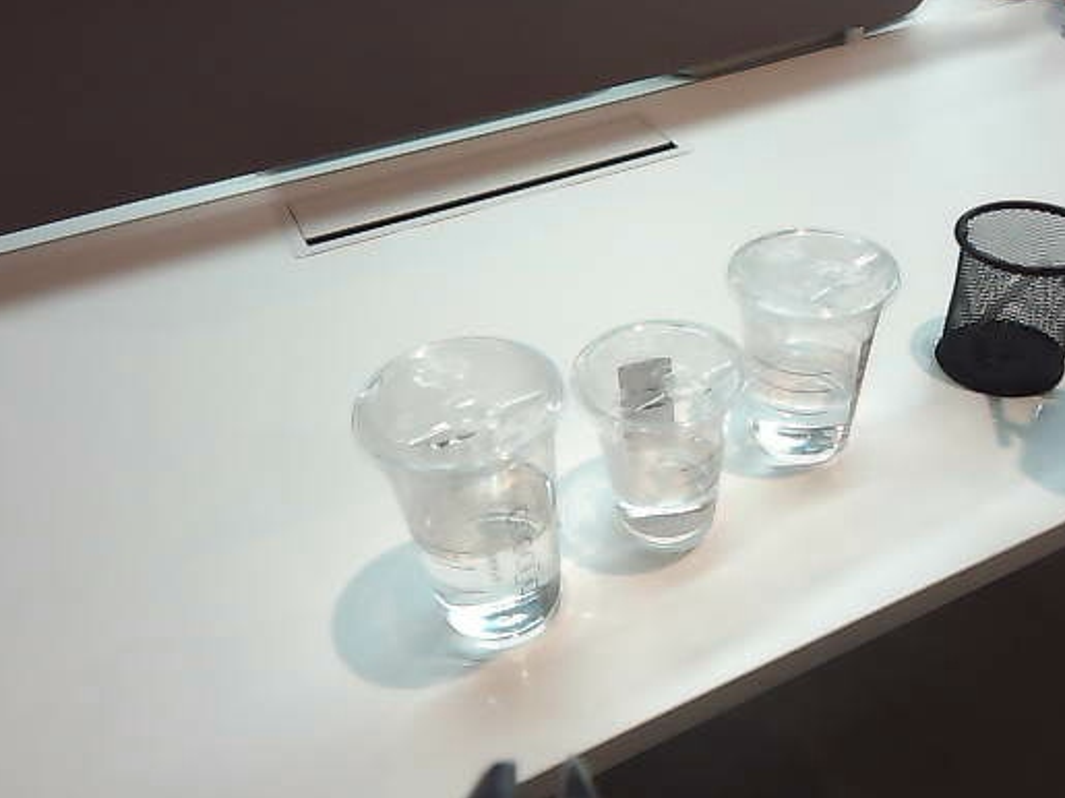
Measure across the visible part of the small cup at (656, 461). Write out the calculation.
Real span ≈ 12.7 cm
Endpoints: (656, 321), (656, 546)
Span in pixels = 546 - 321 = 225 px
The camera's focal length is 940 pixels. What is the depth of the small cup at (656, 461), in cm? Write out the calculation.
Distance from the camera = focal length * real span / span in pixels = 940 * 12.7 / 225 = 53.1 cm
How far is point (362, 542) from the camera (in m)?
0.559
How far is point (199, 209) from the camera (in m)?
0.899
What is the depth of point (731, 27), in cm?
104.4
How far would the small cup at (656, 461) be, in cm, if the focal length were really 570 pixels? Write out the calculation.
Distance from the camera = focal length * real span / span in pixels = 570 * 12.7 / 225 = 32.2 cm
